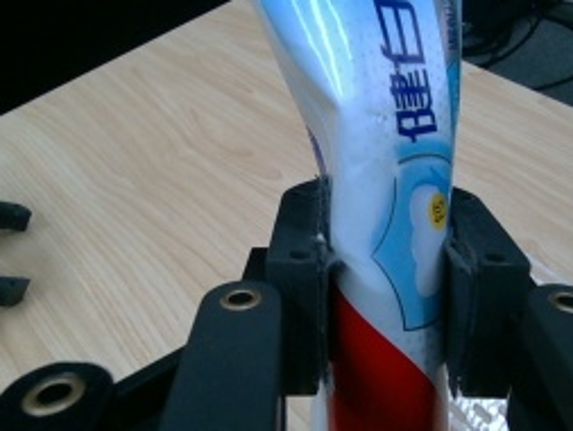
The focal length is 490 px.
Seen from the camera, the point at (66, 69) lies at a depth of 0.758 metres.
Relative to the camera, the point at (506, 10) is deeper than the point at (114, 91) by 1.022 metres.
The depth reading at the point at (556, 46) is 1.546 metres.
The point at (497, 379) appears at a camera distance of 0.081 metres.
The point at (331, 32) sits 0.077 metres from the camera.
